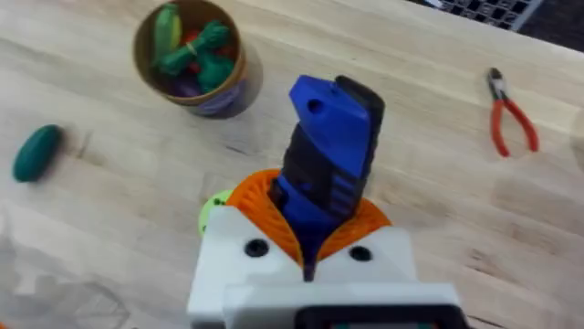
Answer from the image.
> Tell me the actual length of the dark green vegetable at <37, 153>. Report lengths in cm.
I'd put the dark green vegetable at <37, 153> at 9.1 cm.
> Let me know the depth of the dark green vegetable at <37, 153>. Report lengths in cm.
Somewhere near 46.5 cm.
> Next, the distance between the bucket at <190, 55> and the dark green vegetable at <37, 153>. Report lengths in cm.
roughly 26.0 cm
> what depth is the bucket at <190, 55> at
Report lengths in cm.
It's about 42.6 cm away.
